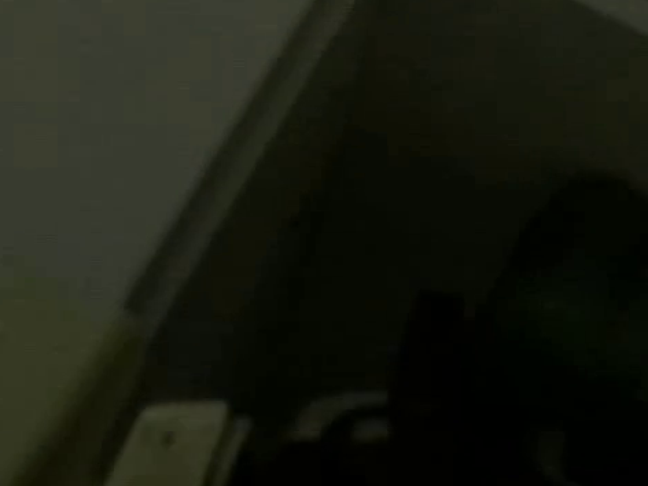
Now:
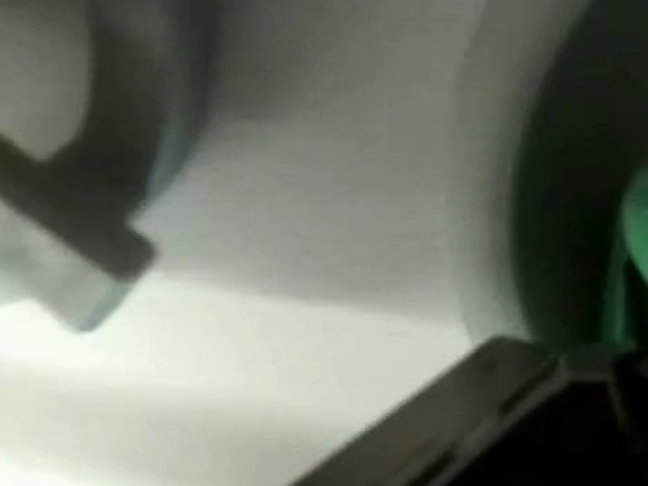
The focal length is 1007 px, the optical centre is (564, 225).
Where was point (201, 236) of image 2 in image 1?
out of view
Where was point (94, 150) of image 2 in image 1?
out of view
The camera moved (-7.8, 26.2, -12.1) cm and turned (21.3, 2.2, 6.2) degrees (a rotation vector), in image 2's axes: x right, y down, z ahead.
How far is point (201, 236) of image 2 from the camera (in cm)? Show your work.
Same point in image 1: out of view, so can't triangulate
Estimated depth ≈ 17.4 cm
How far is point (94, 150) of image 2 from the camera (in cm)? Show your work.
Same point in image 1: out of view, so can't triangulate
Estimated depth ≈ 15.0 cm
